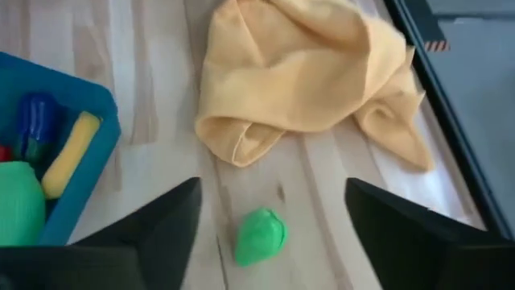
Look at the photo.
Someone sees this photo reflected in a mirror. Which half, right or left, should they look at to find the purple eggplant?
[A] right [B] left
A
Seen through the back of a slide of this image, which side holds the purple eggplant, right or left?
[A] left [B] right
B
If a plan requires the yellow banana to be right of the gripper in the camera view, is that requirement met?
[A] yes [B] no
B
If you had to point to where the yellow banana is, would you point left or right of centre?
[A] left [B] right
A
